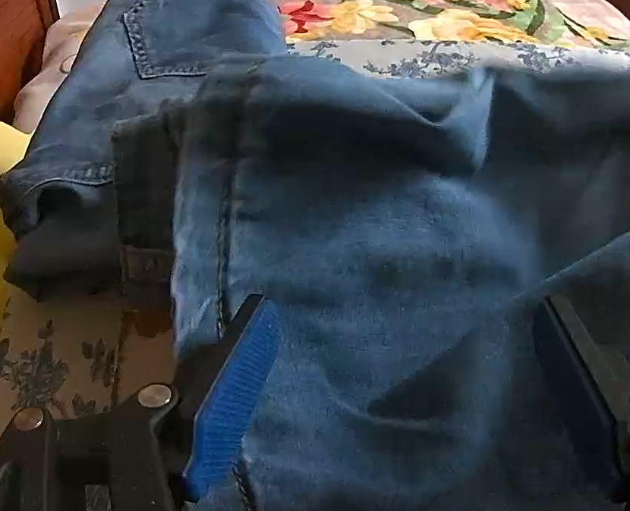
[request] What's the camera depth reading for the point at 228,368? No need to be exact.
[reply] Estimated at 9 cm.
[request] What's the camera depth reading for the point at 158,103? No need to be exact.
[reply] Estimated at 22 cm.
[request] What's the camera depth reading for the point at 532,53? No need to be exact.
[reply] Estimated at 34 cm.
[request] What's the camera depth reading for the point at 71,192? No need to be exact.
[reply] Estimated at 19 cm.
